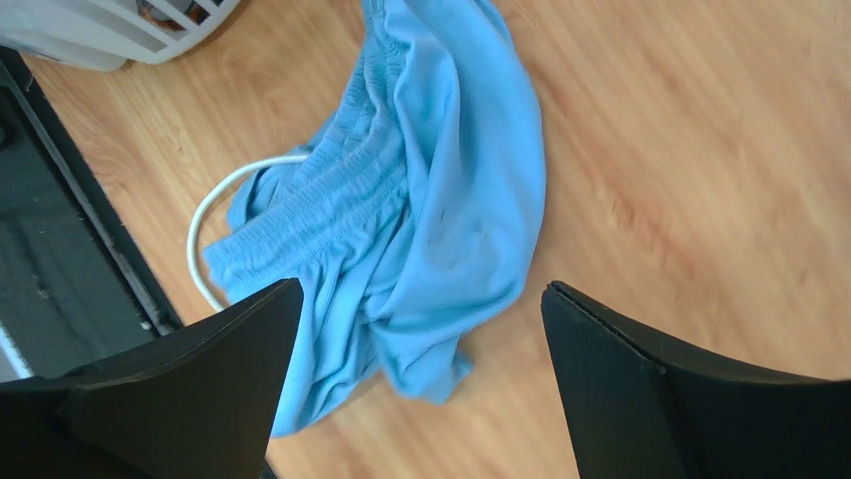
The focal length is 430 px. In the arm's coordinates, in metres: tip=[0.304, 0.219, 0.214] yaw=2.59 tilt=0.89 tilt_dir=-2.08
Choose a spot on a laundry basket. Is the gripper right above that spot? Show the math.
Laundry basket: pixel (90, 34)
Where the gripper would land: (433, 265)
Gap right in the image ≈ -0.223 m
Gap up in the image ≈ 0.154 m
Image right, in the arm's axes = (cos(yaw), sin(yaw)) = (cos(2.59), sin(2.59)) = (-0.852, 0.524)
Image up, in the arm's axes = (-sin(yaw), cos(yaw)) = (-0.524, -0.852)
Move = gap right × image right + gap up × image up = -0.223 × (-0.852, 0.524) + 0.154 × (-0.524, -0.852) = (0.109, -0.248) m
Goal = tip + move = (0.304, 0.219) + (0.109, -0.248) = (0.413, -0.029) m
Length of the move = √(0.109² + (-0.248)²) = 0.271 m
Lined up (within 0.02 m)? 0.271 ≥ 0.02, so no
